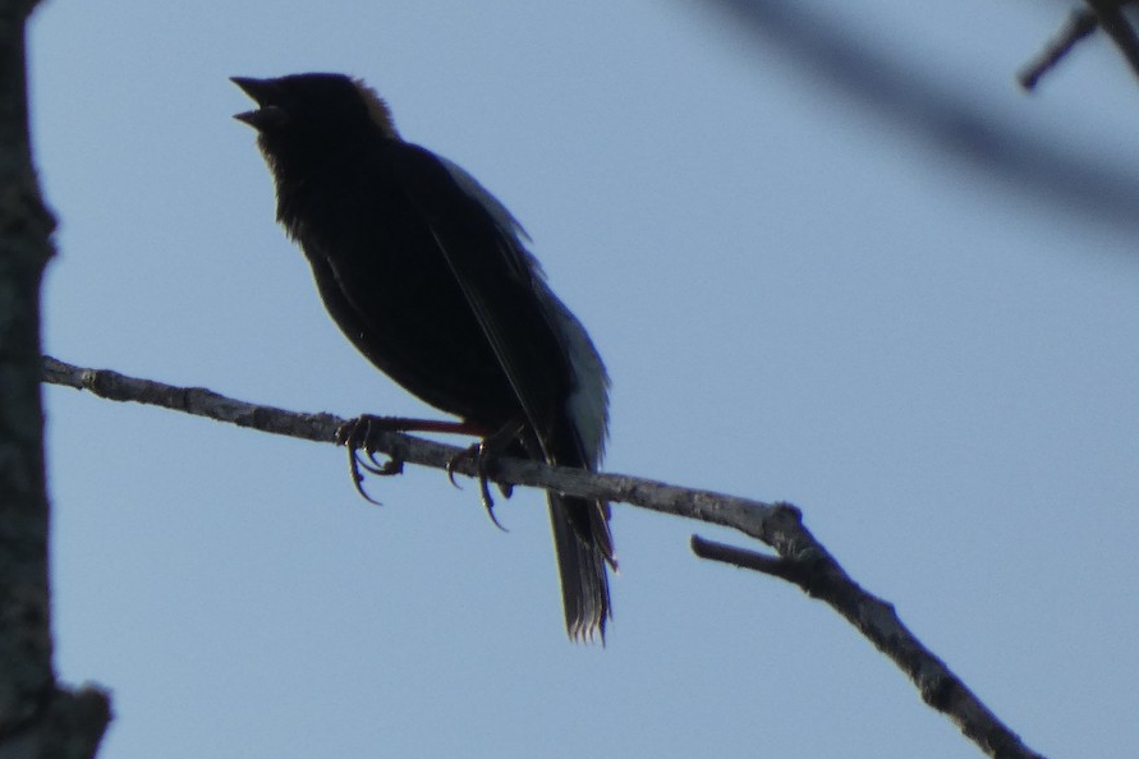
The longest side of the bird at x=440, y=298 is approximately 16.2 cm.
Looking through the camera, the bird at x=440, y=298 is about 70.8 cm away.
